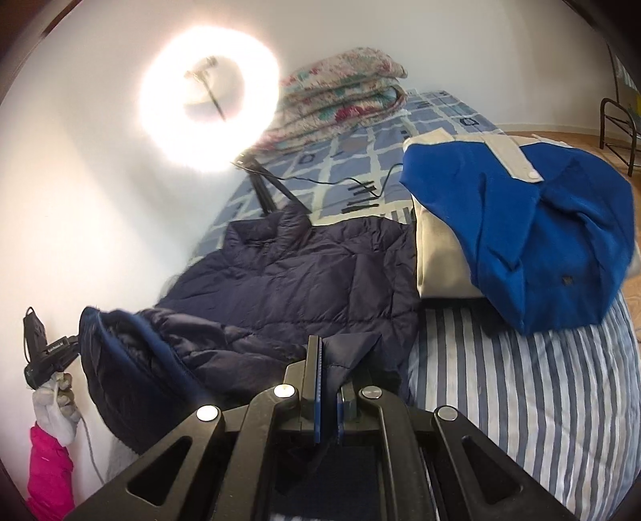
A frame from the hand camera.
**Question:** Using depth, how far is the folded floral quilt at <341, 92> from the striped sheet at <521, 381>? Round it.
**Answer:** Estimated: 98 cm.

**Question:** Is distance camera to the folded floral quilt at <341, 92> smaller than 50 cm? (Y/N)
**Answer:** N

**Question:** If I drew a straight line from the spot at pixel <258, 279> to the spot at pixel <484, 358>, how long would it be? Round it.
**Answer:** Somewhere around 35 cm.

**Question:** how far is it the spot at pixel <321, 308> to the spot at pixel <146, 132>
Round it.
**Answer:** About 86 cm, straight-line.

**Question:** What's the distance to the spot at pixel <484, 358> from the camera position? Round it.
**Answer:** Estimated at 21 cm.

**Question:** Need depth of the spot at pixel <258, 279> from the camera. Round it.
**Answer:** Roughly 41 cm from the viewpoint.

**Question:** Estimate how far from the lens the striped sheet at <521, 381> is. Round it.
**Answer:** It's 18 cm away.

